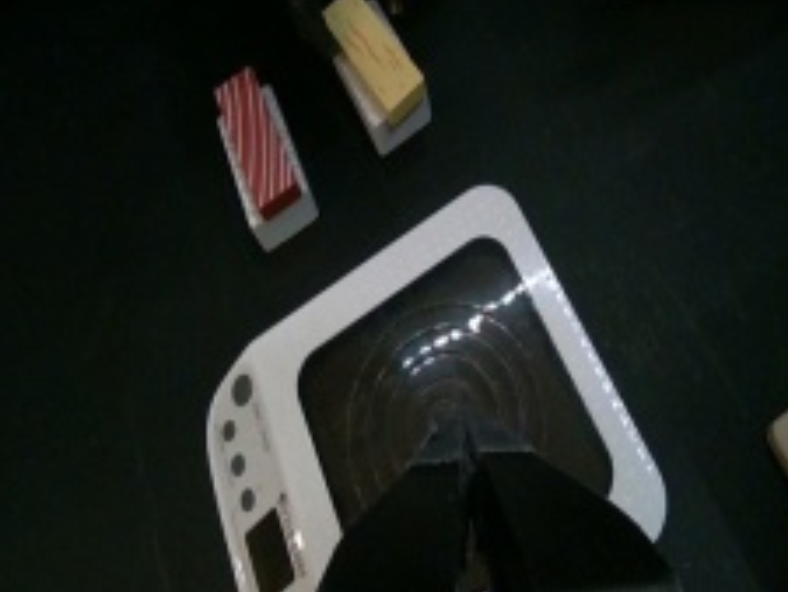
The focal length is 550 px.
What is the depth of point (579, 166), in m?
0.312
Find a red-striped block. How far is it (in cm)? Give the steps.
Location: (271, 180)
Edges: (232, 81), (283, 208)
Size in the image = sqrt((283 - 232)^2 + (208 - 81)^2) = 137 px
Physical size: about 8.2 cm
Distance = focal length * physical size / size in the image = 550 * 8.2 / 137 = 32.9 cm
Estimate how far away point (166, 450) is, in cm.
30.8
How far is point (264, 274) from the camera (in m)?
0.333
